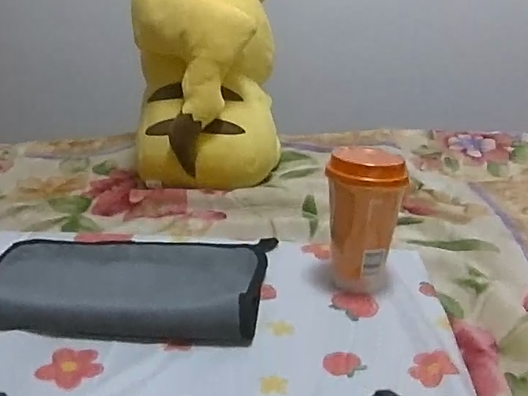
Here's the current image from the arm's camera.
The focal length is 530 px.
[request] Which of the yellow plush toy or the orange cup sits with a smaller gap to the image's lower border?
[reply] The orange cup.
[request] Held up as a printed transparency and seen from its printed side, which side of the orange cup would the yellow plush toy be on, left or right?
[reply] Left.
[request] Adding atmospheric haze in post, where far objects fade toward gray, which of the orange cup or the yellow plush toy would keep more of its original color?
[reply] The orange cup.
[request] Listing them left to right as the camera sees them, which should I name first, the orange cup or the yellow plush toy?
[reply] The yellow plush toy.
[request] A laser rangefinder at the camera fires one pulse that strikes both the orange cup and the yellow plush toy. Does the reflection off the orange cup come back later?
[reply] No.
